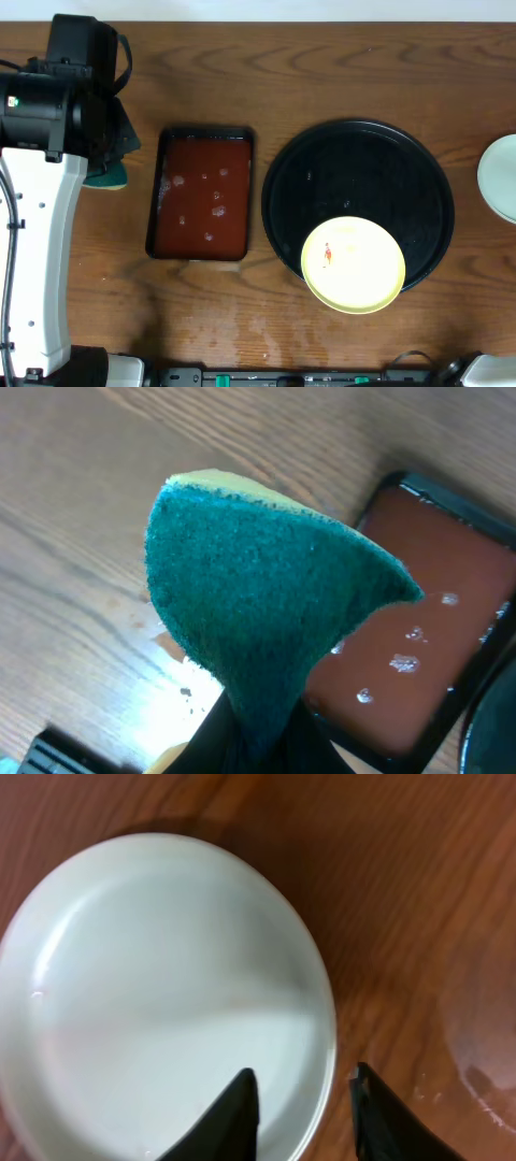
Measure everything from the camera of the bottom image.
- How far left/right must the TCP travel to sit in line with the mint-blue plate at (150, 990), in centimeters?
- The arm's lateral step to align the jaws with the mint-blue plate at (150, 990) is 8.1 cm to the left.
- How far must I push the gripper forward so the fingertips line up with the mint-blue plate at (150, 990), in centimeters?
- Ignoring sideways offset, the mint-blue plate at (150, 990) is ahead of the fingertips along the approach axis by 9.7 cm.
